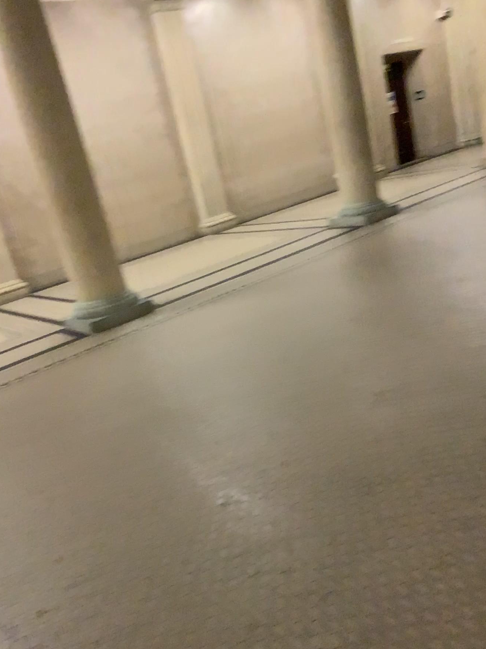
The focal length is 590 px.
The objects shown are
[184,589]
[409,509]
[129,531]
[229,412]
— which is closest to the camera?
[184,589]

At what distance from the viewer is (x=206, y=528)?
7.72ft

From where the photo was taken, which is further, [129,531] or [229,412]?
[229,412]

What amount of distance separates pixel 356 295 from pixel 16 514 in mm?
3107

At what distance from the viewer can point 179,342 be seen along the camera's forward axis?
4.83 metres

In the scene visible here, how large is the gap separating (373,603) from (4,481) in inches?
83.8

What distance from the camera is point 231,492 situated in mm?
2562

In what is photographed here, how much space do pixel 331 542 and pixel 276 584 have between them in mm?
260

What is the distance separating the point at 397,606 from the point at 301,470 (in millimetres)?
876

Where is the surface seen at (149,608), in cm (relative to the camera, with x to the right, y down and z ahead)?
(-32, 96, 201)

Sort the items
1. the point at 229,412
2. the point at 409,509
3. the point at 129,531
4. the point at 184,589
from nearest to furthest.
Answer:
the point at 184,589, the point at 409,509, the point at 129,531, the point at 229,412

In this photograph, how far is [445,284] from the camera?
4604mm

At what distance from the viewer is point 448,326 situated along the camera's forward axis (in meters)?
3.81

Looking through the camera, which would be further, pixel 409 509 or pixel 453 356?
pixel 453 356

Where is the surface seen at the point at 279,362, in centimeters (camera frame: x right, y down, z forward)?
(24, 25, 392)

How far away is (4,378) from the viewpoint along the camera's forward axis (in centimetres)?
489

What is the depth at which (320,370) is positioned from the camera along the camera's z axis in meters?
3.63

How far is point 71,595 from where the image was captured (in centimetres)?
216

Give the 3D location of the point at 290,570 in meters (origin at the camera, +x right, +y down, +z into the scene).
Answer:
(0.16, 0.84, 2.04)

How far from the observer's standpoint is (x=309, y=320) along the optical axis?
4.56m

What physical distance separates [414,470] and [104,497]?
4.59 ft

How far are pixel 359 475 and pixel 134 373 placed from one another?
7.63 ft
